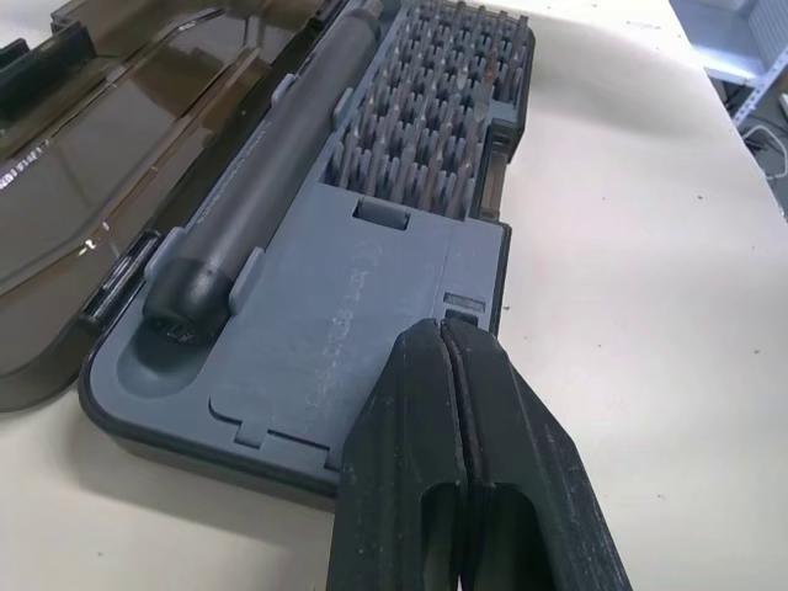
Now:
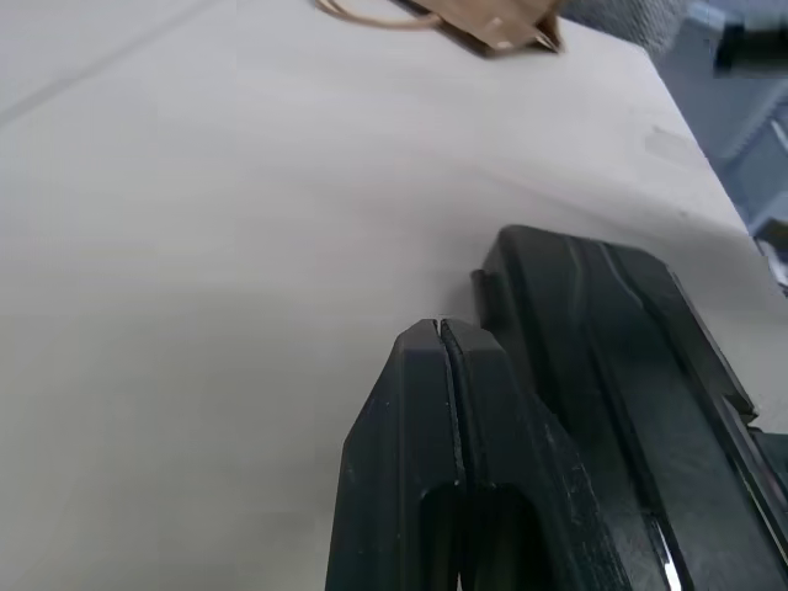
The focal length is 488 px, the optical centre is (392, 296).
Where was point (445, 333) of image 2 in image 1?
on the gripper
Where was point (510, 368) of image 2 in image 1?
on the gripper
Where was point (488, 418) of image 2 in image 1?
on the gripper
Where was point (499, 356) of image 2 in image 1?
on the gripper
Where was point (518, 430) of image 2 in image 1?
on the gripper
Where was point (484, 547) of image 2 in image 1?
on the gripper
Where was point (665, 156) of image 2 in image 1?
out of view
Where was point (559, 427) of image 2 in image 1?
on the gripper
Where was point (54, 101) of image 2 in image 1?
out of view
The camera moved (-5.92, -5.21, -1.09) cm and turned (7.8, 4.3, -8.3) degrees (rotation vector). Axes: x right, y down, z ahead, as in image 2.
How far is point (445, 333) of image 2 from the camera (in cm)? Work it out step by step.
Same point in image 1: it moves with the camera, so can't triangulate
Depth by eye ≈ 8.1 cm
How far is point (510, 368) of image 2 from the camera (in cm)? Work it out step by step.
Same point in image 1: it moves with the camera, so can't triangulate
Depth by eye ≈ 7.1 cm
